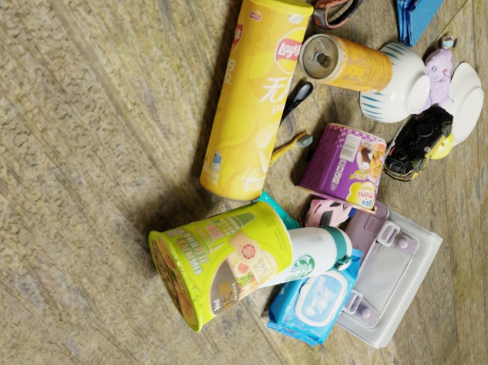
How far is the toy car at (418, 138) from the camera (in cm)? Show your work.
Edge pixels: (448, 112), (393, 179)
Actual span ~ 14.1 cm
Span in the image = sqrt((448 - 393)**2 + (179 - 112)**2) = 87 px
Focal length ~ 710 px
Distance = focal length * actual span / span in the image = 710 * 14.1 / 87 = 115.1 cm
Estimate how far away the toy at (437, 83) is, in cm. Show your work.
Edge pixels: (440, 48), (434, 104)
Actual span ~ 9.1 cm
Span in the image = sqrt((440 - 434)**2 + (104 - 48)**2) = 56 px
Distance = focal length * actual span / span in the image = 710 * 9.1 / 56 = 115.4 cm
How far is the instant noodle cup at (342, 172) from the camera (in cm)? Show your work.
Edge pixels: (301, 175), (376, 201)
Actual span ~ 10.4 cm
Span in the image = sqrt((376 - 301)**2 + (201 - 175)**2) = 79 px
Distance = focal length * actual span / span in the image = 710 * 10.4 / 79 = 93.5 cm
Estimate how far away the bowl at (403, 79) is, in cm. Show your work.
Edge pixels: (393, 42), (393, 123)
Actual span ~ 11.6 cm
Span in the image = 123 - 42 = 81 px
Distance = focal length * actual span / span in the image = 710 * 11.6 / 81 = 101.7 cm
